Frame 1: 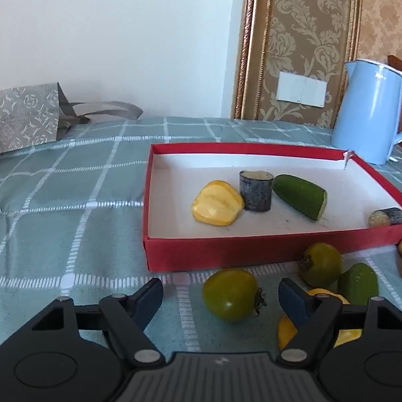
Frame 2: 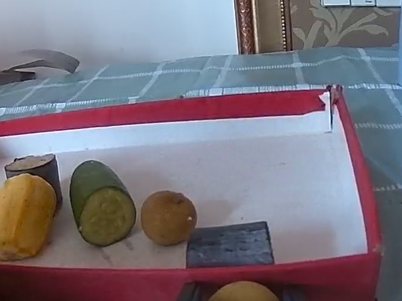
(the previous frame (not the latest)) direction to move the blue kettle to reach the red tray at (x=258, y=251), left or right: left
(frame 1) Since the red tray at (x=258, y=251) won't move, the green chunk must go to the left in the image to meet it.
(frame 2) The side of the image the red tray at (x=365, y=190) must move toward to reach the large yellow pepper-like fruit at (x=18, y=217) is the left.
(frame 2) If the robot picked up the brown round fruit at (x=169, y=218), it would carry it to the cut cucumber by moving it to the left in the frame.
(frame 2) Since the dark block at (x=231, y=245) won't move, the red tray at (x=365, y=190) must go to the left in the image to meet it.
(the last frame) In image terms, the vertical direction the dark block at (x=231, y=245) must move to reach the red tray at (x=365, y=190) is up.
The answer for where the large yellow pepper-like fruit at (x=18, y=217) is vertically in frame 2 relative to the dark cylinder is down.
